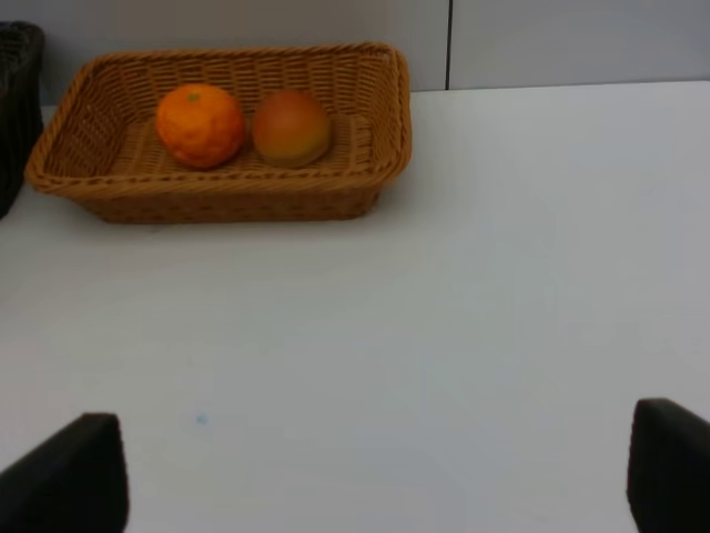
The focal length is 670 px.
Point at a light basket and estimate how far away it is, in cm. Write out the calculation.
Position in the image: (222, 200)
Opposite edges: (36, 144), (411, 128)
Apparent span = √((411 − 36)² + (144 − 128)²) = 375 px
True span ≈ 30.1 cm
Depth = focal length × true span ÷ apparent span = 670 × 30.1 ÷ 375 = 53.8 cm
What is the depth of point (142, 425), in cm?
44.0
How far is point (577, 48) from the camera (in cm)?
64.6
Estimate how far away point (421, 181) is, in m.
0.591
